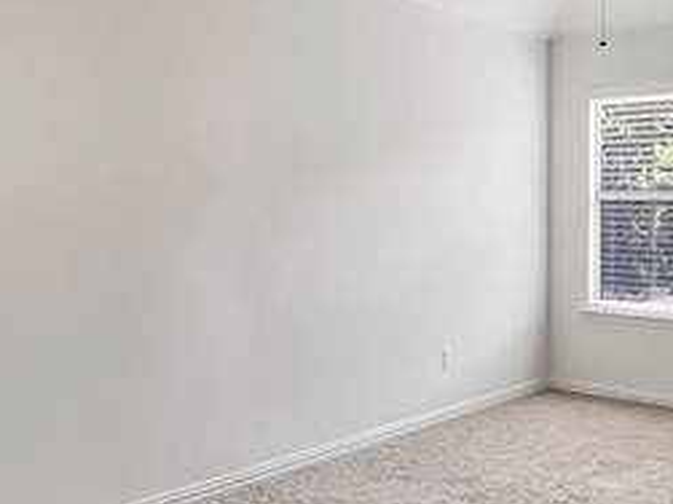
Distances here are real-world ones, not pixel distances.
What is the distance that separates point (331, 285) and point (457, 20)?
1.74 m

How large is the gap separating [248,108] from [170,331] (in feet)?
3.27

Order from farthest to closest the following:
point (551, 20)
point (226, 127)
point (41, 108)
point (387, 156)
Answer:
point (551, 20)
point (387, 156)
point (226, 127)
point (41, 108)

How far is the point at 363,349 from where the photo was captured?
4454 mm

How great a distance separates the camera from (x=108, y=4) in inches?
131

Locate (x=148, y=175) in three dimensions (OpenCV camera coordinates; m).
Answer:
(-0.72, -0.31, 3.52)

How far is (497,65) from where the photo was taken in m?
5.17

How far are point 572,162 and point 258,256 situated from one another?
254 centimetres

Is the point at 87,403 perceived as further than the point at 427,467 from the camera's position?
No

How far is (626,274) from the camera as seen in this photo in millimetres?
5388

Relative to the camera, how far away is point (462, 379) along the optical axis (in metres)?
5.07

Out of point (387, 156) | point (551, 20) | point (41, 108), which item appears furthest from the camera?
point (551, 20)

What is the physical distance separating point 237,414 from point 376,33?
196cm

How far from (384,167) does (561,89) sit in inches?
67.5

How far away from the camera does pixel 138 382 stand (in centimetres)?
354

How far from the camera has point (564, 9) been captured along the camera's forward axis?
5277 millimetres

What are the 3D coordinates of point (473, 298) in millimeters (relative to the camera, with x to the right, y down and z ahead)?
(803, 265, 5104)

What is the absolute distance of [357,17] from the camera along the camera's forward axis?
14.1 feet

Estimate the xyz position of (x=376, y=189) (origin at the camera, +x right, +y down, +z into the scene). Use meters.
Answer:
(0.21, -0.33, 4.46)

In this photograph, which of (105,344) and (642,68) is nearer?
(105,344)

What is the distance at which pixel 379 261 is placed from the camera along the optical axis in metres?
4.50

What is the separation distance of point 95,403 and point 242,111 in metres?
1.32

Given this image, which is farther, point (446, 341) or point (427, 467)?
point (446, 341)
